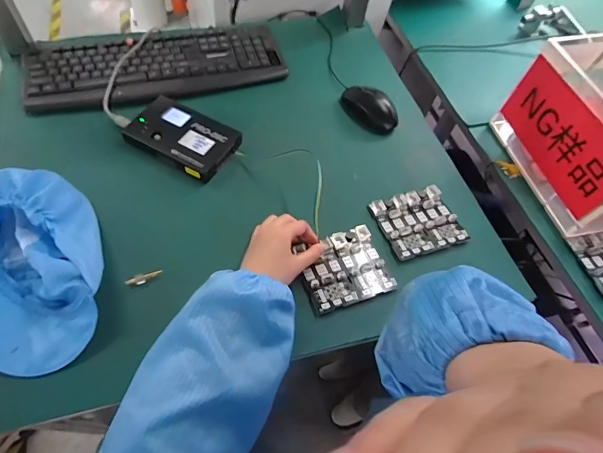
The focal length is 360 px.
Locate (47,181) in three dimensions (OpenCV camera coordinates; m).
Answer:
(-0.339, -0.059, 0.462)

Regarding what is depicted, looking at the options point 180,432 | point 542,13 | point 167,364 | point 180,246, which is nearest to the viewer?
point 180,432

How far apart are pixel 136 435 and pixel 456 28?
1012 mm

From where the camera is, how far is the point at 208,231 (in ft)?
1.66

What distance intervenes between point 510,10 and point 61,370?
114.5 centimetres

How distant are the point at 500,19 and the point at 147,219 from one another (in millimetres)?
932

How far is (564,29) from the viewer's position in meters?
0.85

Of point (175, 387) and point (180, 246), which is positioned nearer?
point (175, 387)

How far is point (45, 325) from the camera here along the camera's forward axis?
0.39 meters

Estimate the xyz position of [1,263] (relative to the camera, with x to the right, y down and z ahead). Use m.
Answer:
(-0.368, 0.045, 0.419)

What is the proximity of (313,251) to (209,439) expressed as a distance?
238mm

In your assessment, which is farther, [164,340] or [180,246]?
[180,246]

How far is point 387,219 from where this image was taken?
53.8 cm

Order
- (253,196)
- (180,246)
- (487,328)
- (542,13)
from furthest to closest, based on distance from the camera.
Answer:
(542,13) > (253,196) > (180,246) > (487,328)

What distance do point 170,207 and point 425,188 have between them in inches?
14.93

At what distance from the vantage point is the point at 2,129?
529mm

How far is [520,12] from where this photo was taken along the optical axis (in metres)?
0.91

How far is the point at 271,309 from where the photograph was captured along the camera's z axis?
1.300 ft

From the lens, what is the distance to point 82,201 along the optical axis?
479 millimetres

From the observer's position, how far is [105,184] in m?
0.51

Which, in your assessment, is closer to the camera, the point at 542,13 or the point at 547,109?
the point at 547,109

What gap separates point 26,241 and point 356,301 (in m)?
0.41

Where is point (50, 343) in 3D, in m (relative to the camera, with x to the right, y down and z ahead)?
(-0.281, 0.131, 0.385)
